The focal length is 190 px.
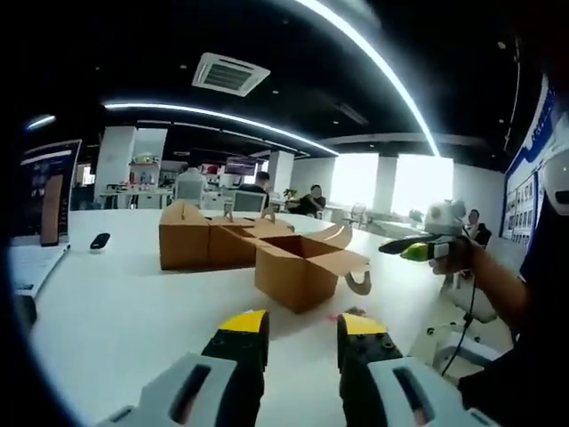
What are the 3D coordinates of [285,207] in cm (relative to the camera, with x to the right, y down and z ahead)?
(-26.9, -44.2, 391.5)

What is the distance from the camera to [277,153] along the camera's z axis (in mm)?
5410

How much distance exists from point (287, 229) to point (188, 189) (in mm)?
2593

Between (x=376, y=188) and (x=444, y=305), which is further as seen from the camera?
(x=376, y=188)

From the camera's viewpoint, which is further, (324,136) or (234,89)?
(324,136)

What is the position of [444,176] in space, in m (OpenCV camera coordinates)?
(3.271, -1.167, 3.123)

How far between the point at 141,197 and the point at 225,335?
3261mm

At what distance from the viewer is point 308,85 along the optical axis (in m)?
2.315

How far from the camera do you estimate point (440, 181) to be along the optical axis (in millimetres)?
3214

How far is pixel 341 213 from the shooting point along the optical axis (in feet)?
15.037

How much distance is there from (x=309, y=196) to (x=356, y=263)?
343.0cm

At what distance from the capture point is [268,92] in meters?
2.591

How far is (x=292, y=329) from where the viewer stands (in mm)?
202

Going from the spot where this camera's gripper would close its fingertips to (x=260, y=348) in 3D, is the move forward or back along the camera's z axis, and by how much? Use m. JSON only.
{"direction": "back", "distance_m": 0.049}

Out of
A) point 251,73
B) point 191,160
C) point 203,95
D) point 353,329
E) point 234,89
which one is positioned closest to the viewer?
point 353,329

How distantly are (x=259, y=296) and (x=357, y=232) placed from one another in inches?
33.58

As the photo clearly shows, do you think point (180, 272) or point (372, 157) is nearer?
point (180, 272)

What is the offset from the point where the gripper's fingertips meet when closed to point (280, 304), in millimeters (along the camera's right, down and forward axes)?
(-23, 58, 127)

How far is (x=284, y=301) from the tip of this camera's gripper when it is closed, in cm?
13.2

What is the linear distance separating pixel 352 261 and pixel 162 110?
16.113ft

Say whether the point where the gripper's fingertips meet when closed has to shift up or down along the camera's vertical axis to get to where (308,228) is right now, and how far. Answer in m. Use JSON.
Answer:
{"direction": "up", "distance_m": 0.053}

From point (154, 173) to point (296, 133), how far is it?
3.536m

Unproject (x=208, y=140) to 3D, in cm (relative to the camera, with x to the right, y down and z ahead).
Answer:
(-275.2, -270.6, 477.5)

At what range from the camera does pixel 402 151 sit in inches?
151.05

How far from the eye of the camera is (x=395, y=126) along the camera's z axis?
10.240ft

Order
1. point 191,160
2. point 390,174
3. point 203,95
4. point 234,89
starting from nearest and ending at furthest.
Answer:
point 234,89 < point 203,95 < point 390,174 < point 191,160

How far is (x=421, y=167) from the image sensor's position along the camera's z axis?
3526 mm
